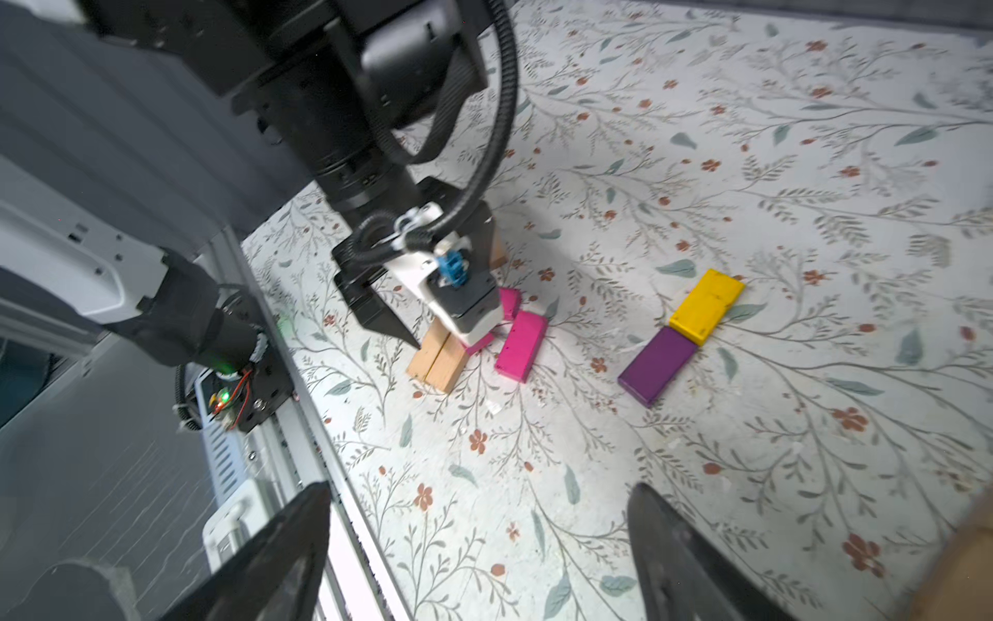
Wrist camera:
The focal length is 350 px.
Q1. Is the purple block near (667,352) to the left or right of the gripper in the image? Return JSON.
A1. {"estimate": "right"}

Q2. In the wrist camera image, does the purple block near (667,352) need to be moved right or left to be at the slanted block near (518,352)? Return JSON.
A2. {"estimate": "left"}

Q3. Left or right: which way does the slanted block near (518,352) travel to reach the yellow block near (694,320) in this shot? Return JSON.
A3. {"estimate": "right"}

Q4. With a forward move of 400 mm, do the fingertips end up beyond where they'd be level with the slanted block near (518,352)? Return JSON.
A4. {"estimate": true}

